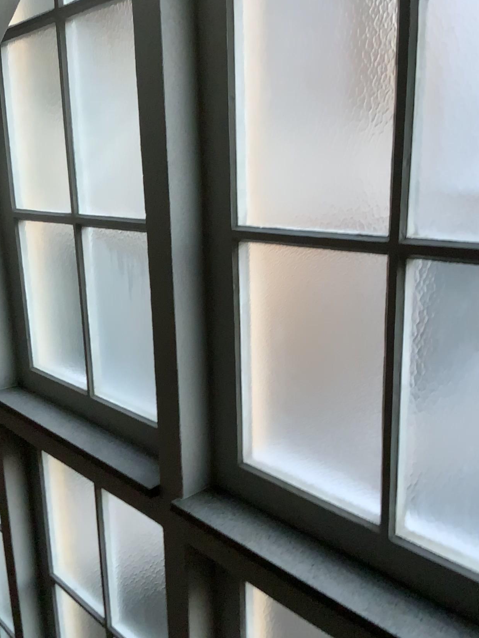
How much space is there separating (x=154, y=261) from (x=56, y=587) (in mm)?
2754

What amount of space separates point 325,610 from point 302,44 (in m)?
1.63

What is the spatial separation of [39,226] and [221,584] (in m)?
2.10

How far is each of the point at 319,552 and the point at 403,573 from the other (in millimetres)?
261

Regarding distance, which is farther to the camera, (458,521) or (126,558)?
(126,558)

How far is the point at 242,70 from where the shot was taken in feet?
6.85

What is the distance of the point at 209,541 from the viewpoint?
2204mm

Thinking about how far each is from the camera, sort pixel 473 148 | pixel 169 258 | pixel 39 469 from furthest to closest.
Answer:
1. pixel 39 469
2. pixel 169 258
3. pixel 473 148

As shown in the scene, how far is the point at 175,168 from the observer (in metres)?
1.99

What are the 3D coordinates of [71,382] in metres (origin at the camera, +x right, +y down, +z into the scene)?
(-0.89, 0.34, 3.28)

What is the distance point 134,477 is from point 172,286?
83 centimetres

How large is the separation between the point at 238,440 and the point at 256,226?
79 cm

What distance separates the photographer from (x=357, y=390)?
71.2 inches

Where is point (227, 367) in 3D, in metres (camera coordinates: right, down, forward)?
(-0.04, 0.18, 2.20)

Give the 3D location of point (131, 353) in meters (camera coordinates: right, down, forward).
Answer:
(-0.45, 0.15, 2.61)

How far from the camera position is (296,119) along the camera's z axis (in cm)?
176

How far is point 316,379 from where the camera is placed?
1913 mm

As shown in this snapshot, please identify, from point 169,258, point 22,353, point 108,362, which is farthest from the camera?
point 22,353

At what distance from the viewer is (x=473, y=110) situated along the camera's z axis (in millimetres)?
1388

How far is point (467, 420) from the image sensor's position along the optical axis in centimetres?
155

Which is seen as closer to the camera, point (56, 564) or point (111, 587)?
point (111, 587)

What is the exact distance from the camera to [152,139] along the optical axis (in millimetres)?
1977

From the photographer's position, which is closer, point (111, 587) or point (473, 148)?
point (473, 148)
